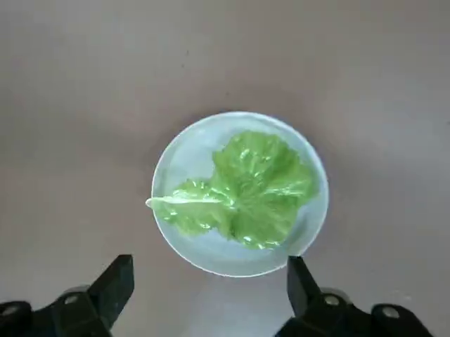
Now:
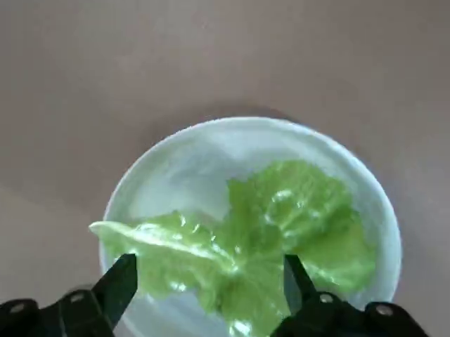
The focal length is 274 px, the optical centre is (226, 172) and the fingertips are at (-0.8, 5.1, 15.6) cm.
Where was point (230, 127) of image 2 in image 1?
[206, 123]
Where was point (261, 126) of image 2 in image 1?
[222, 118]
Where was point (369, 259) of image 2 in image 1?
[308, 175]
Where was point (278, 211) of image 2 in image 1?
[246, 163]
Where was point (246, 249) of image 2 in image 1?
[236, 190]
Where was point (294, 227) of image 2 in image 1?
[257, 169]
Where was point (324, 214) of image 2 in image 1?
[272, 157]
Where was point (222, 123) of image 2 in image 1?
[200, 122]
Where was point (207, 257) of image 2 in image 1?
[214, 202]
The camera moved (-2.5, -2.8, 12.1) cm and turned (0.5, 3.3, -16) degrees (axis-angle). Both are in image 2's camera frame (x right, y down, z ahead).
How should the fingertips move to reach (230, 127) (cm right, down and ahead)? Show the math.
Match in image 1: (206, 123)
Lens distortion: small
With the camera's turn undone = (206, 123) rotated by (-0.5, -3.3, 16) degrees = (204, 119)
Parallax in x = 204 − 230 = -26 px
Pixels from centre = 204 − 226 = -22 px
Depth = (focal length × move right − pixels from centre × move ahead) ÷ parallax = (274 × (-2.5) − (-22) × 12.1) ÷ (-26) = (-685 − (-266.2)) ÷ (-26) = -418.8 ÷ (-26) = 16.1 cm
Right of the camera = (x − centre x) × depth ÷ focal length = (230 − 226) × 16.1 ÷ 274 = 0.2 cm
Down from the camera = (y − centre y) × depth ÷ focal length = (127 − 172) × 16.1 ÷ 274 = -2.6 cm
From the fingertips = (right, down, depth) − fingertips = (0.2, -2.6, 16.1) − (-0.8, 5.1, 15.6) = (1.0, -7.7, 0.5) cm
Between the fingers? no
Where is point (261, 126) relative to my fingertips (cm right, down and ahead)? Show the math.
Match in image 1: (222, 118)
Lens distortion: small
With the camera's turn undone = (222, 118) rotated by (-0.5, -3.3, 16) degrees = (221, 119)
Parallax in x = 221 − 261 = -40 px
Pixels from centre = 221 − 226 = -5 px
Depth = (focal length × move right − pixels from centre × move ahead) ÷ parallax = (274 × (-2.5) − (-5) × 12.1) ÷ (-40) = (-685 − (-60.5)) ÷ (-40) = -624.5 ÷ (-40) = 15.6 cm
Right of the camera = (x − centre x) × depth ÷ focal length = (261 − 226) × 15.6 ÷ 274 = 2.0 cm
Down from the camera = (y − centre y) × depth ÷ focal length = (126 − 172) × 15.6 ÷ 274 = -2.6 cm
From the fingertips = (right, down, depth) − fingertips = (2.0, -2.6, 15.6) − (-0.8, 5.1, 15.6) = (2.8, -7.7, 0.0) cm
Between the fingers? no
